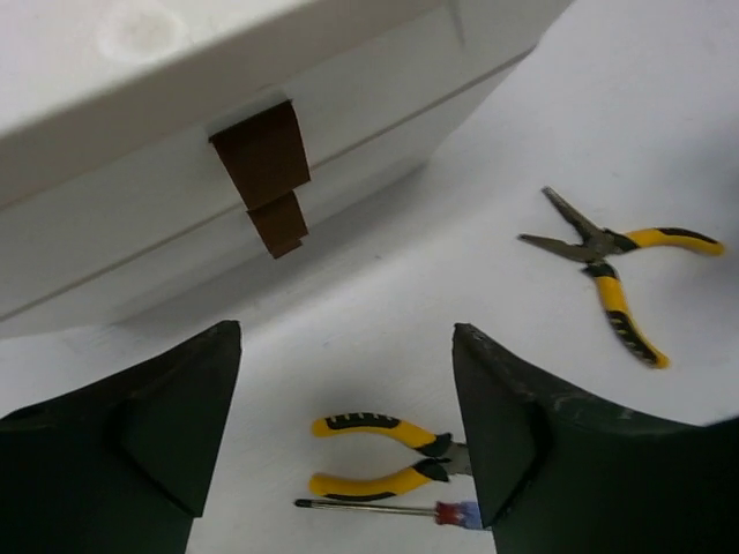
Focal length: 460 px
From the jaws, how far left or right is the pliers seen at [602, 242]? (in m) right 0.185
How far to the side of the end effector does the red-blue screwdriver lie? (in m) right 0.077
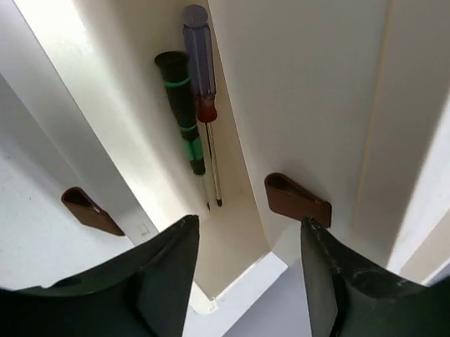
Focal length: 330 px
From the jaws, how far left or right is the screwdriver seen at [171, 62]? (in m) left 0.048
